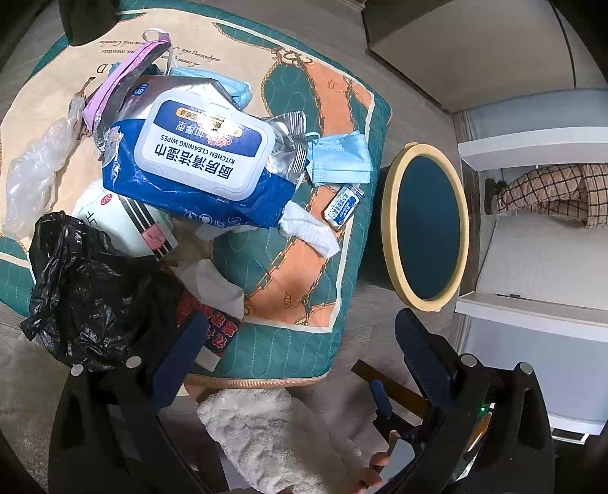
the spot at pixel <210, 405> camera depth - 14.3 inches
farthest of the spot at pixel <231, 418> and the spot at pixel <351, 196> - the spot at pixel <231, 418>
depth to the spot at pixel <298, 410> - 13.7 inches
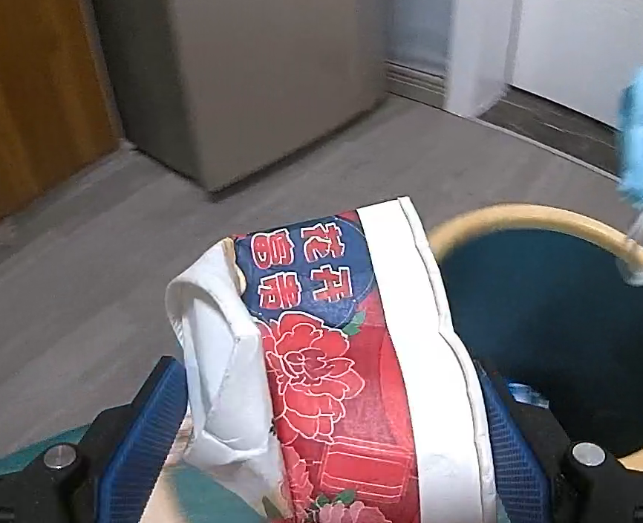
the spot at pixel <154, 89> camera depth - 29.9 inches
farthest of the spot at pixel <448, 486> and the spot at pixel <269, 9> - the spot at pixel <269, 9>
depth to the spot at pixel <96, 142> - 33.1 inches
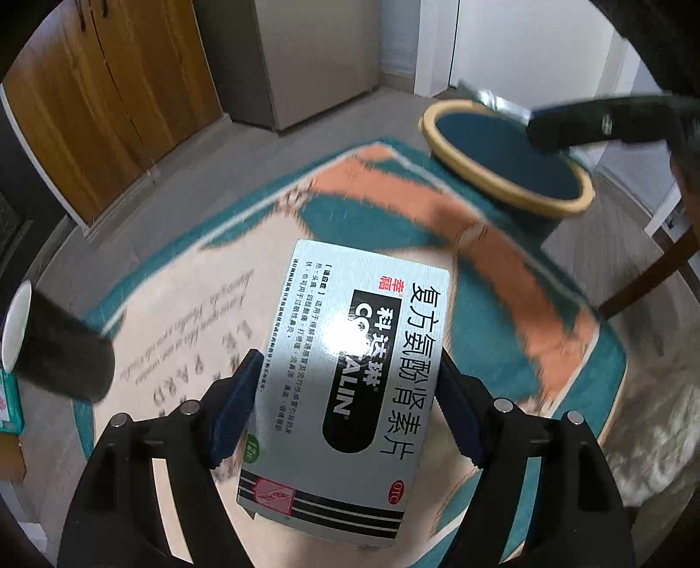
the spot at pixel <387, 293> camera depth - 4.3 inches
farthest of the spot at pixel <314, 399> and the spot at pixel <417, 209> - the spot at pixel <417, 209>
depth to the spot at pixel <514, 138> - 13.8 inches
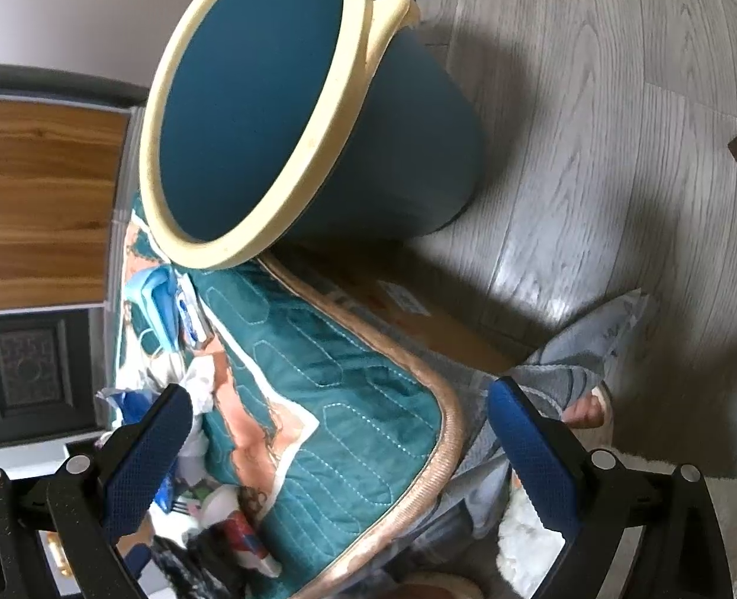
the spot at pixel <186, 425> camera depth - 4.0 inches
farthest of the spot at pixel <244, 370> and the spot at pixel <171, 154> - the spot at pixel <171, 154>
depth to the spot at pixel <191, 570> - 8.9 inches
